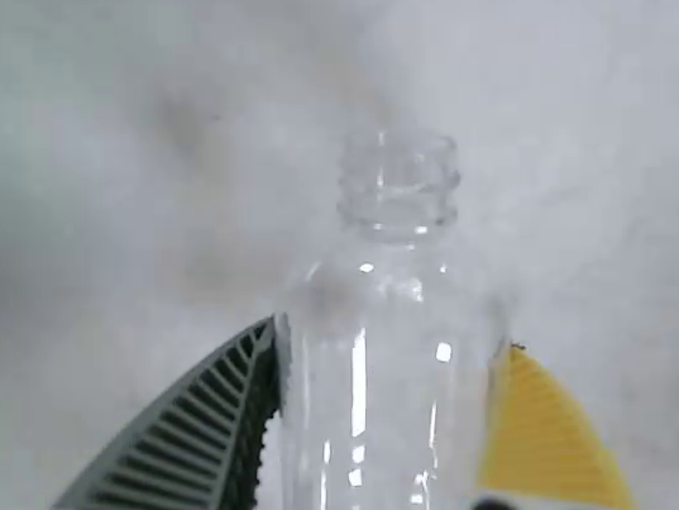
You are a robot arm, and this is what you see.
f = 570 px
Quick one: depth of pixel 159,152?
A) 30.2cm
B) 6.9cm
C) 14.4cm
C) 14.4cm
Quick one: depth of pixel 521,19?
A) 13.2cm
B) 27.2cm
A) 13.2cm
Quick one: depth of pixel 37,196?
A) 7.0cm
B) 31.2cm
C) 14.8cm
C) 14.8cm
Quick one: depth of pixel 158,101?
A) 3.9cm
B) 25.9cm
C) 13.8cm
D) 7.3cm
C) 13.8cm
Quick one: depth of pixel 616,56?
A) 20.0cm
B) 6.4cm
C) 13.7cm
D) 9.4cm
C) 13.7cm
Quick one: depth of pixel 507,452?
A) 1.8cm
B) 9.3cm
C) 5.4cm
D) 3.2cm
B) 9.3cm
